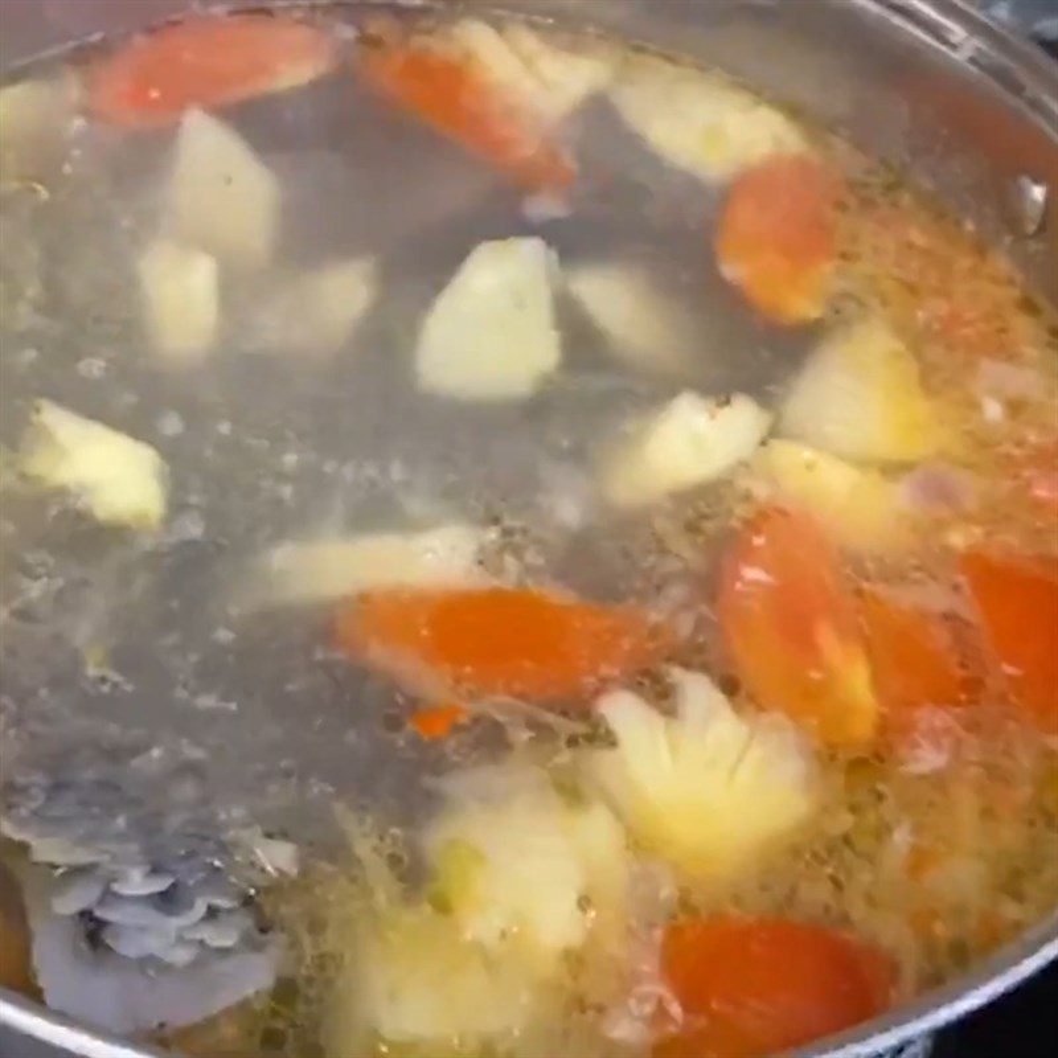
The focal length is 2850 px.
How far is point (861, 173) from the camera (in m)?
0.545
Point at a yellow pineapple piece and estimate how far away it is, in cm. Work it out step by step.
Position in the image: (704, 778)
Endpoints: (598, 709), (807, 817)
Span in the image = sqrt((807 - 598)**2 + (817 - 709)**2) = 235 px
True span ~ 3.6 cm
Depth = focal length * true span / span in the image = 2850 * 3.6 / 235 = 43.7 cm
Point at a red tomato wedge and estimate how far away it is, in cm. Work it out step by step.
Position in the image: (497, 642)
Endpoints: (336, 631), (667, 650)
Span in the image = sqrt((667 - 336)**2 + (650 - 631)**2) = 332 px
True span ~ 5.3 cm
Depth = focal length * true span / span in the image = 2850 * 5.3 / 332 = 45.5 cm
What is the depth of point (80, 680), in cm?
45.8
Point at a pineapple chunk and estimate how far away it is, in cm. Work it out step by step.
Position in the image: (370, 565)
Endpoints: (257, 578), (479, 552)
Span in the image = sqrt((479 - 257)**2 + (578 - 552)**2) = 224 px
True span ~ 3.7 cm
Depth = focal length * true span / span in the image = 2850 * 3.7 / 224 = 47.1 cm
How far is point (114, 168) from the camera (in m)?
0.533
